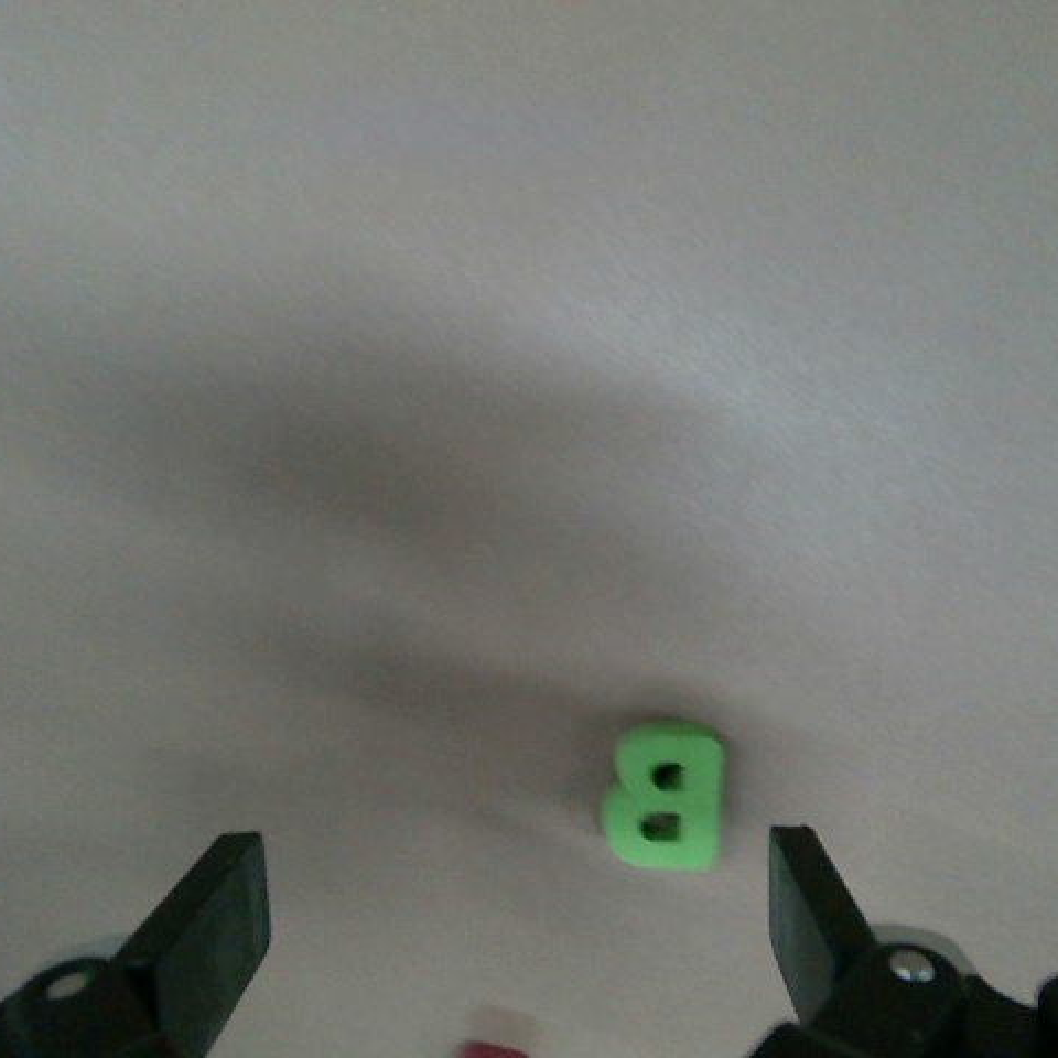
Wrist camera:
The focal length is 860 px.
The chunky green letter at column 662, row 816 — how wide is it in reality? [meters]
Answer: 0.025 metres
